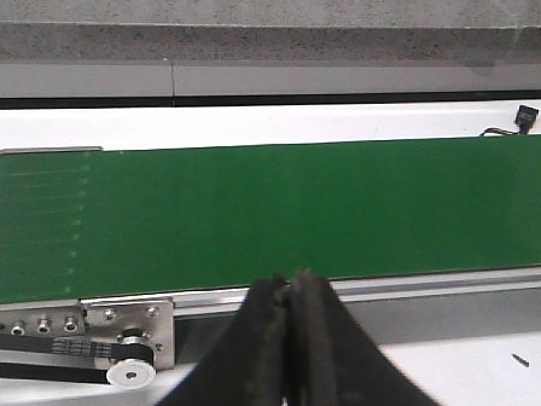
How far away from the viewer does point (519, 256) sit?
15.9 in
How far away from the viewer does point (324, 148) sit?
19.2 in
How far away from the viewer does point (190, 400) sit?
2.8 in
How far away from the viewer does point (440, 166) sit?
18.8 in
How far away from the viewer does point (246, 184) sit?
17.6 in
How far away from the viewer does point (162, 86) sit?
25.5 in
